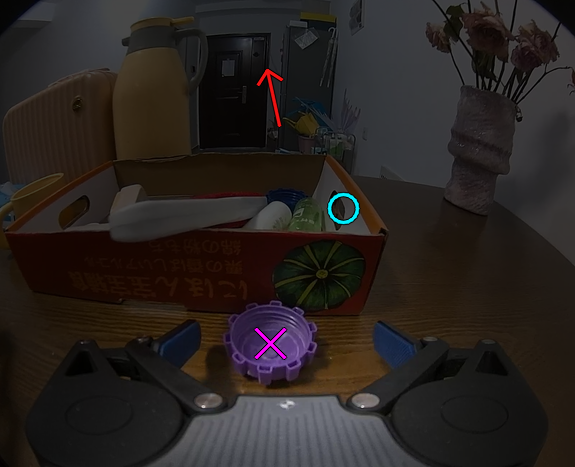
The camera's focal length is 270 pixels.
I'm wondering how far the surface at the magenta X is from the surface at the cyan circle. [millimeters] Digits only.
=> 145
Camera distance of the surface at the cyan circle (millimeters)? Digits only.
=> 242
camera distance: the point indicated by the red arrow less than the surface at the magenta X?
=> No.
